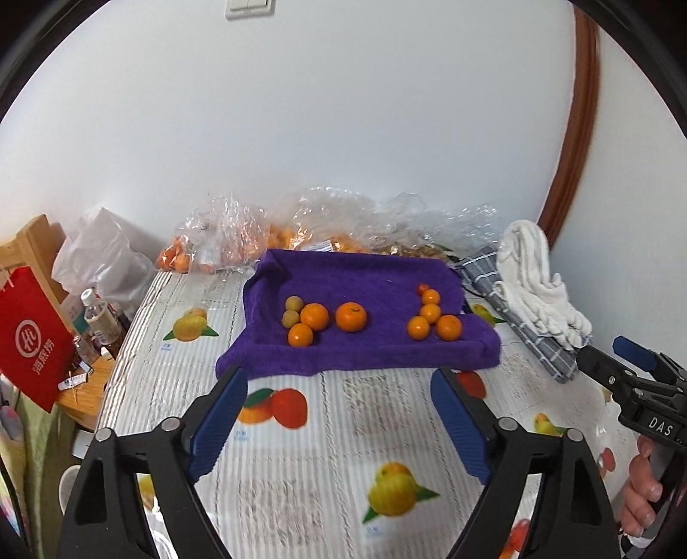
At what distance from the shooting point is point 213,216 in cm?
41.5

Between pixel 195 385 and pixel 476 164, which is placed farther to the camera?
pixel 476 164

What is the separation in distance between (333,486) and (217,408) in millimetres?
204

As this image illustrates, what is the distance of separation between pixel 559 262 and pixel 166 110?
102.7 centimetres

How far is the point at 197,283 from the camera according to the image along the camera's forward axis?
1.356 feet

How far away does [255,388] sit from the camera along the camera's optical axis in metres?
0.29

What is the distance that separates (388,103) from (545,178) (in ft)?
1.58

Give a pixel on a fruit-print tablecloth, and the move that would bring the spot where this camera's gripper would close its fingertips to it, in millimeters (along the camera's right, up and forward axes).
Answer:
[334,430], offset (-5, -111, 135)

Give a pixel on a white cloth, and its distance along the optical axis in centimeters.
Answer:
(536,280), 38.5 centimeters

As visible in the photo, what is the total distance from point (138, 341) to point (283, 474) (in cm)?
28.1

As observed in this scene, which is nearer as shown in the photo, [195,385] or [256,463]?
[256,463]

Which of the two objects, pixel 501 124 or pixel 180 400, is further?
pixel 501 124

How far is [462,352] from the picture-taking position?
1.085 feet

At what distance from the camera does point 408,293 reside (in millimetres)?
447

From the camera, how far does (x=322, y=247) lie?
475mm

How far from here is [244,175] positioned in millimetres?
462

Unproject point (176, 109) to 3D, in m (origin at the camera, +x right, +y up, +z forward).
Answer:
(-0.315, 0.362, 0.340)

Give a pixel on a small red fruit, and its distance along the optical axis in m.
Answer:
(424, 288), 0.437 m

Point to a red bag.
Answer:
[34, 344]

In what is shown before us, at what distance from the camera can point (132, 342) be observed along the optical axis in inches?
11.93

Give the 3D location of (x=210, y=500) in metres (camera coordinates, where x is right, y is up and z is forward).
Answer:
(-0.128, -0.201, 0.181)

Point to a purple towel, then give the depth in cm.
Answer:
(365, 275), 47.0 cm
